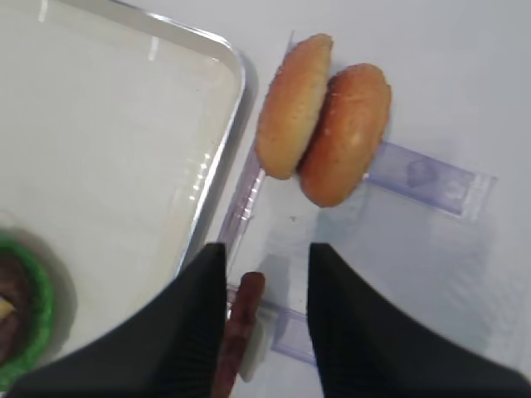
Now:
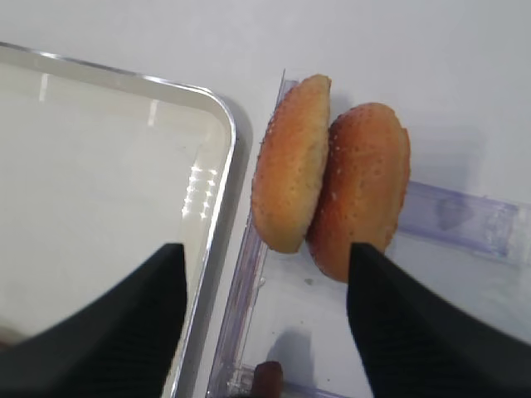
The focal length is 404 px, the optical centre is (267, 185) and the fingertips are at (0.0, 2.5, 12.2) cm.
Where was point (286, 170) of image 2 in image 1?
[290, 102]
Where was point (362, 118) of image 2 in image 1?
[355, 73]
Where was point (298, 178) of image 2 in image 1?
[299, 110]
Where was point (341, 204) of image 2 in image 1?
[331, 138]
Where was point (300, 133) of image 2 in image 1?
[305, 74]
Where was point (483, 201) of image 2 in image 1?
[447, 166]
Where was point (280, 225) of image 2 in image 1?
[280, 148]
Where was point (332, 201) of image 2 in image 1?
[324, 136]
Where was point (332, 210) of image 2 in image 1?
[323, 143]
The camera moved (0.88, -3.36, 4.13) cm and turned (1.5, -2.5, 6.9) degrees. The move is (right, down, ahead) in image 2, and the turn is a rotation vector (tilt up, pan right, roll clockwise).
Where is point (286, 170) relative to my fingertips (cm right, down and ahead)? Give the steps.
In image 1: (290, 102)
Lens distortion: small
Without the rotation = (290, 102) rotated by (-1.5, 2.5, -6.9) degrees = (298, 110)
Parallax in y = 110 - 170 = -60 px
Pixels from centre = 110 - 185 = -75 px
Depth = (focal length * move down - pixels from centre * move ahead) / parallax = (404 * (-3.36) - (-75) * 4.13) / (-60) = (-1357.44 - (-309.75)) / (-60) = -1047.69 / (-60) = 17.5 cm
Right of the camera = (x - centre x) * depth / focal length = (286 - 267) * 17.5 / 404 = 0.8 cm
Down from the camera = (y - centre y) * depth / focal length = (170 - 185) * 17.5 / 404 = -0.6 cm
From the fingertips = (right, down, depth) - fingertips = (0.8, -0.6, 17.5) - (0.0, 2.5, 12.2) = (0.8, -3.1, 5.3) cm
Is that point where the fingertips would close? no
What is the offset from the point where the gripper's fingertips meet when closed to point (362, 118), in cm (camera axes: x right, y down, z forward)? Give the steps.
In image 1: (355, 73)
Lens distortion: small
Without the rotation = (355, 73) rotated by (-1.5, 2.5, -6.9) degrees = (359, 72)
Parallax in y = 72 - 118 = -46 px
Pixels from centre = 72 - 185 = -113 px
Depth = (focal length * move down - pixels from centre * move ahead) / parallax = (404 * (-3.36) - (-113) * 4.13) / (-46) = (-1357.44 - (-466.69)) / (-46) = -890.75 / (-46) = 19.4 cm
Right of the camera = (x - centre x) * depth / focal length = (362 - 267) * 19.4 / 404 = 4.6 cm
Down from the camera = (y - centre y) * depth / focal length = (118 - 185) * 19.4 / 404 = -3.2 cm
From the fingertips = (right, down, depth) - fingertips = (4.6, -3.2, 19.4) - (0.0, 2.5, 12.2) = (4.6, -5.7, 7.2) cm
Is that point where the fingertips would close? no
